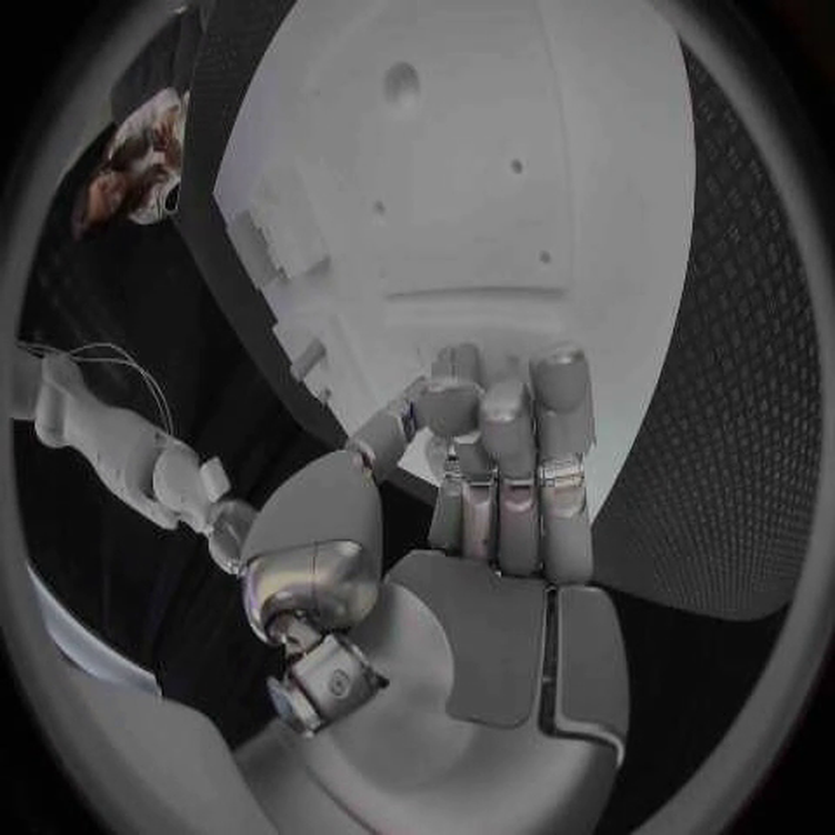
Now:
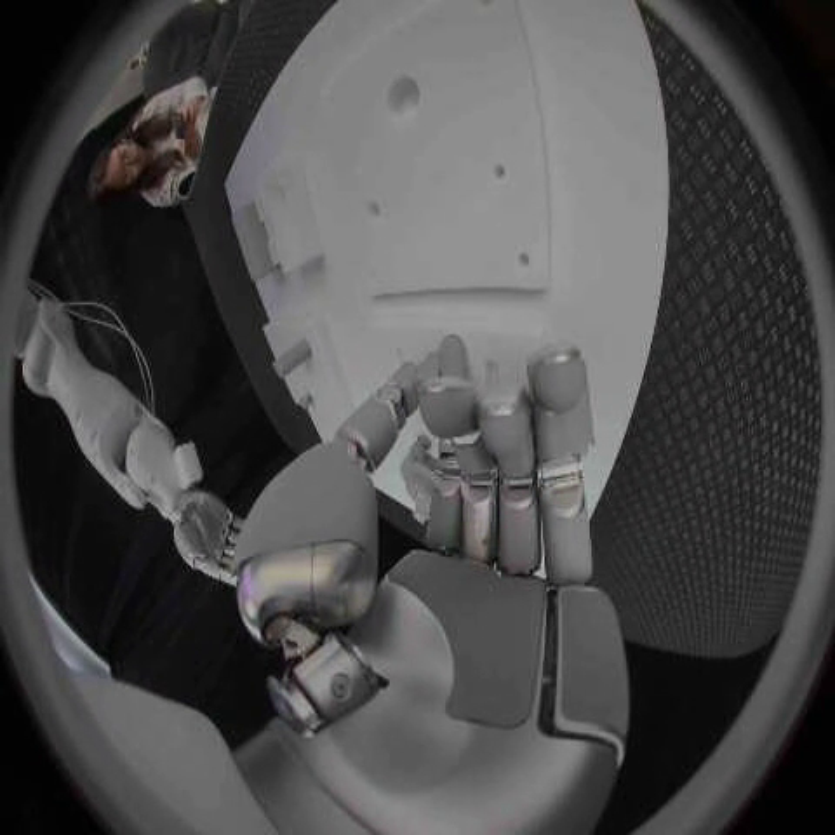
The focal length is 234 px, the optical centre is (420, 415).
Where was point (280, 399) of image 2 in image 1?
[298, 393]
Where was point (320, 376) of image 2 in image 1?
[337, 372]
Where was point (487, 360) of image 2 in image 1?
[509, 356]
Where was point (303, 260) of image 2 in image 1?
[307, 265]
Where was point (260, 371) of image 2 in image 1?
[273, 368]
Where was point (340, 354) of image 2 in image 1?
[355, 349]
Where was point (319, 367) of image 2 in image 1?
[334, 364]
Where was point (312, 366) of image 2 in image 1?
[327, 363]
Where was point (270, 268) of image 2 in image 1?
[273, 273]
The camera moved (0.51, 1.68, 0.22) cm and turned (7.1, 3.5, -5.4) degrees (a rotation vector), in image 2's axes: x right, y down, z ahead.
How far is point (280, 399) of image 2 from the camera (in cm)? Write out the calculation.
Same point in image 1: (298, 393)
Lens distortion: too large to triangulate
Estimated depth ≈ 42.0 cm
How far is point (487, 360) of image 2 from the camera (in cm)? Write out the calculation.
Same point in image 1: (509, 356)
Lens distortion: too large to triangulate
Estimated depth ≈ 11.7 cm
